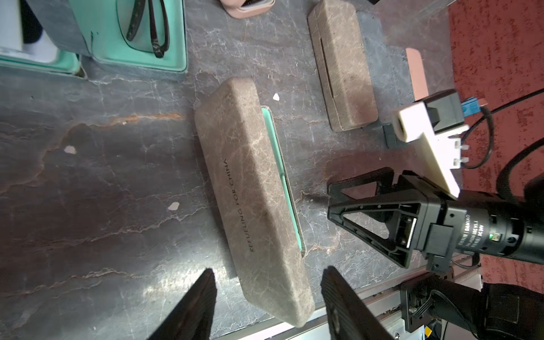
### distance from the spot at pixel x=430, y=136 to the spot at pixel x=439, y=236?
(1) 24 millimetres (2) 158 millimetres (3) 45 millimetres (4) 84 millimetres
4

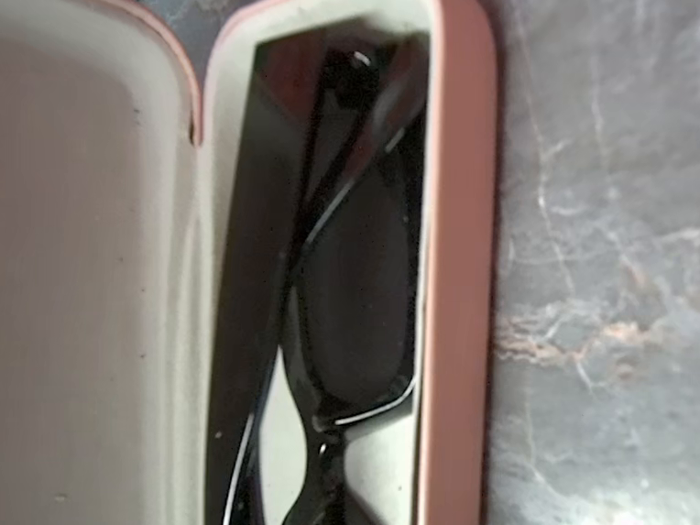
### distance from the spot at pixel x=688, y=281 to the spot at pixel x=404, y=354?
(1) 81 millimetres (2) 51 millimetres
2

